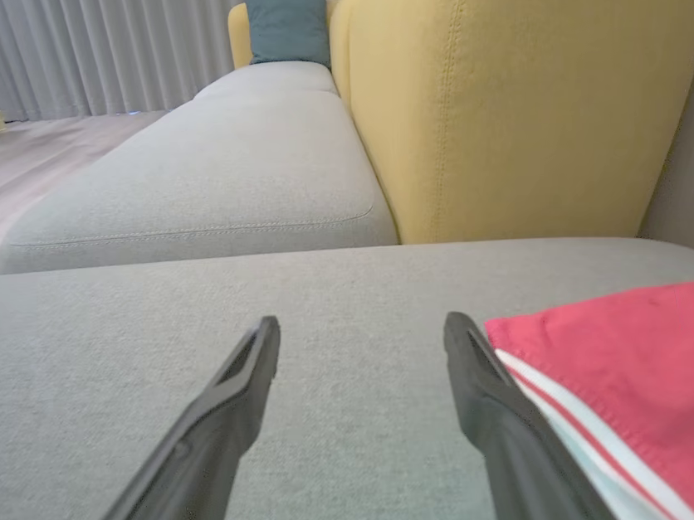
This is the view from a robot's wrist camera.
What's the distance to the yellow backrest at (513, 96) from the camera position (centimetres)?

The camera is 43.4 cm from the yellow backrest at (513, 96).

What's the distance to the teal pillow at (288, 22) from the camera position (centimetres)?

The camera is 240.5 cm from the teal pillow at (288, 22).

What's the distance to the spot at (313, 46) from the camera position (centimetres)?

The camera is 244.6 cm from the spot at (313, 46).

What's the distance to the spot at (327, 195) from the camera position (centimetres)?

The camera is 59.2 cm from the spot at (327, 195).

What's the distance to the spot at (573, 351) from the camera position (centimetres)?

The camera is 17.4 cm from the spot at (573, 351).

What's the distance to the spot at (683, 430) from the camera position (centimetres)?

The camera is 13.8 cm from the spot at (683, 430).

